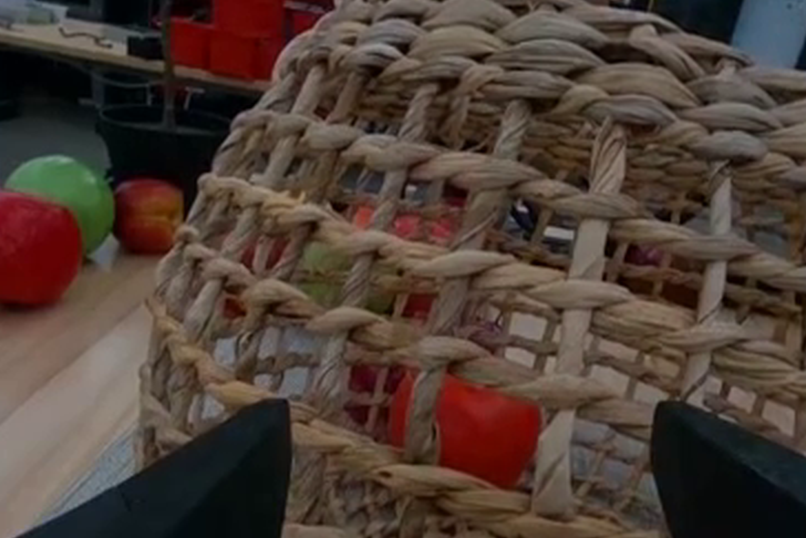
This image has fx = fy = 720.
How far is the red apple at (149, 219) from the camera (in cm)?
63.1
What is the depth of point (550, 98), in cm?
16.5
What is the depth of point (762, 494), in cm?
7.9
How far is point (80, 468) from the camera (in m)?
0.357
